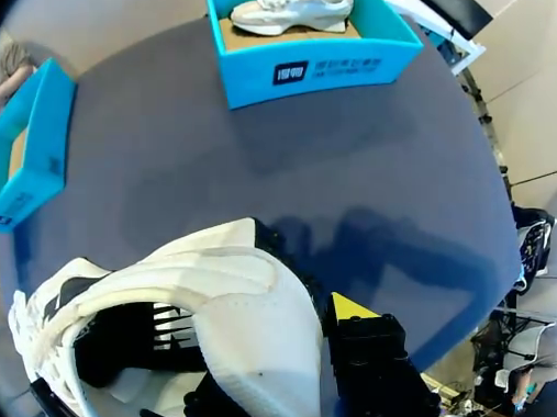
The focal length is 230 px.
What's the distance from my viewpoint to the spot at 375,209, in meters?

The camera is separated from the spot at 375,209 by 0.384 m.

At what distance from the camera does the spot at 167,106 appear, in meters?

The spot at 167,106 has a depth from the camera of 0.381 m.

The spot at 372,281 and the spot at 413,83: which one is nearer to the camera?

Looking at the spot at 372,281 and the spot at 413,83, the camera sits closer to the spot at 372,281.

